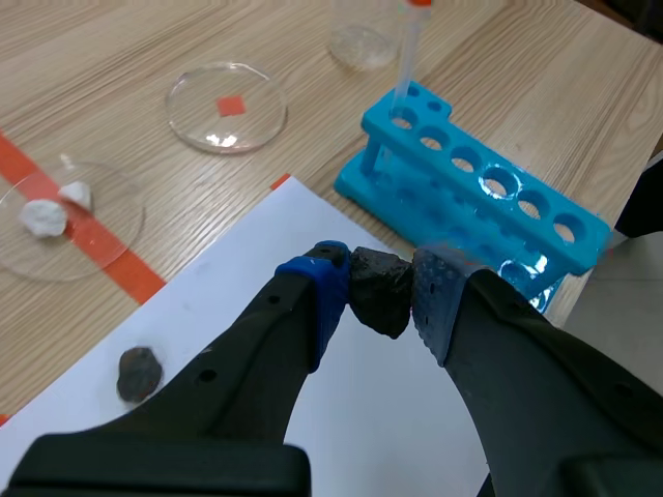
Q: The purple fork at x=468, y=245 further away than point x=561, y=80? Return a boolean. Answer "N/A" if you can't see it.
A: N/A
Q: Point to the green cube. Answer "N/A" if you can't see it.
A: N/A
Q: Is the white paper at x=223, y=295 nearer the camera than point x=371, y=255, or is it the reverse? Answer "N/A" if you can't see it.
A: point x=371, y=255
